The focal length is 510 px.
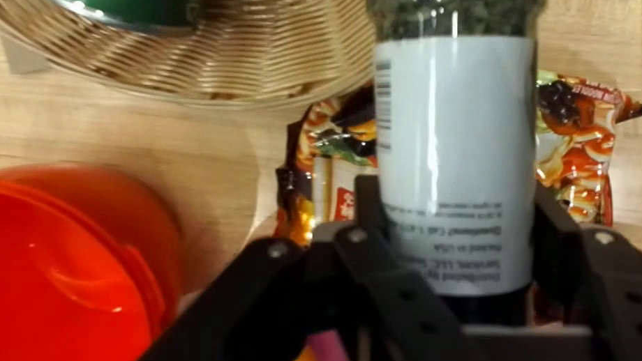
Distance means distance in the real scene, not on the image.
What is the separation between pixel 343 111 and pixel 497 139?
11.0 cm

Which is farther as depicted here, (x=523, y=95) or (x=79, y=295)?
(x=79, y=295)

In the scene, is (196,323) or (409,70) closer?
(196,323)

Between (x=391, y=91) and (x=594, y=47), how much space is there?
16.0cm

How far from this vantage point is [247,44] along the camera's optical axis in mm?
252

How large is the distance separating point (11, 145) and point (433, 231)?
0.282m

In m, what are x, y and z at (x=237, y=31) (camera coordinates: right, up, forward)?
(-0.042, 0.075, 0.257)

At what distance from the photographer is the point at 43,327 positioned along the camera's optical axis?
321 mm

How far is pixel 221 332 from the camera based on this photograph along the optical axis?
0.306ft

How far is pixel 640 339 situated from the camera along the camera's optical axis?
8.2 cm

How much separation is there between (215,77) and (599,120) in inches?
6.87

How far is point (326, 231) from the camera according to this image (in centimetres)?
13.8

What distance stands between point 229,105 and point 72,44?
3.24 inches

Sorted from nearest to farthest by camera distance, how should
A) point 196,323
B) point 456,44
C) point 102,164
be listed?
point 196,323, point 456,44, point 102,164

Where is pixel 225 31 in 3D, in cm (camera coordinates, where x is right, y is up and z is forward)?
(-4.8, 7.5, 25.8)

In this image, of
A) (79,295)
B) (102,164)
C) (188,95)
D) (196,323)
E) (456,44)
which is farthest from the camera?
(79,295)

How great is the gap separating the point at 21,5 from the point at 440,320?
0.777 feet

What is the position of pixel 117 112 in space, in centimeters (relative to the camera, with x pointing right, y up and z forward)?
(-11.4, 3.9, 29.6)

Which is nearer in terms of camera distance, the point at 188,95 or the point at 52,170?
the point at 188,95

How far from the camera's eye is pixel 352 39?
0.225 m

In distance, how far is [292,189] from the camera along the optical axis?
0.833 ft

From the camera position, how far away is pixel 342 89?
0.212m

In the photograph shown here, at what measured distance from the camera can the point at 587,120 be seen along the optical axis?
22.3 cm
